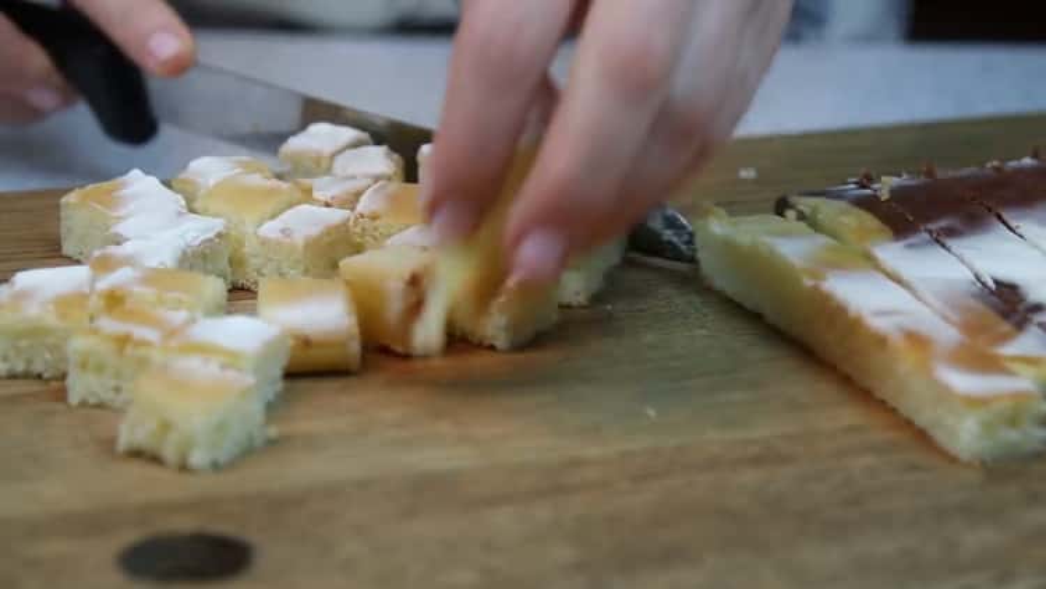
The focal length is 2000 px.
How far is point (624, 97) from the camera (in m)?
0.332
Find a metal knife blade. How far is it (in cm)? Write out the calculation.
Location: (296, 110)
Opposite edges: (149, 81), (689, 236)
Span in the image = sqrt((689 - 149)^2 + (236 - 81)^2) = 562 px
Actual span ≈ 14.0 cm
Depth = focal length * actual span / span in the image = 2000 * 14.0 / 562 = 49.8 cm
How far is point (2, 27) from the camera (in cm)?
49.8
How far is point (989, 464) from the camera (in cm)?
36.1
